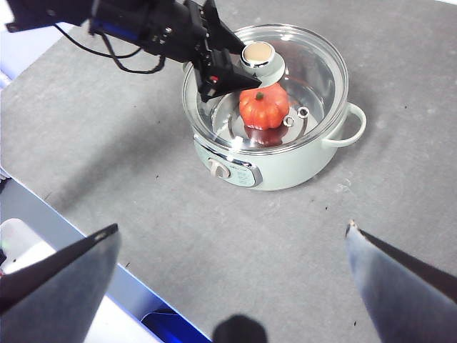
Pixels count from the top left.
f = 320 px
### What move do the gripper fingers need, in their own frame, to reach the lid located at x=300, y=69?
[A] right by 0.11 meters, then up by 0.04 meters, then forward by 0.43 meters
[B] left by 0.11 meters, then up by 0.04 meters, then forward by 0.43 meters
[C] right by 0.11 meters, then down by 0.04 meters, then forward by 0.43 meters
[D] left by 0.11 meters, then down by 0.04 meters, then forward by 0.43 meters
A

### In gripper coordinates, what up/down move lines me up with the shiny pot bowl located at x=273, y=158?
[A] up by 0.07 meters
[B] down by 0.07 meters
B

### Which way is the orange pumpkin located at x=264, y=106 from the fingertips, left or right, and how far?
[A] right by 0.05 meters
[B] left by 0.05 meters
A

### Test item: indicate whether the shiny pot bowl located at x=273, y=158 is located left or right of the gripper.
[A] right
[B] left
A

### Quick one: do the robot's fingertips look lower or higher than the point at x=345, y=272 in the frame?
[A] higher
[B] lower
A

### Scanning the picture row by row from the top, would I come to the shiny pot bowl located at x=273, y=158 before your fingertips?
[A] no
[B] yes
B

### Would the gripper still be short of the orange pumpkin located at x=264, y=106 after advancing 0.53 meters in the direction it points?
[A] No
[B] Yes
A

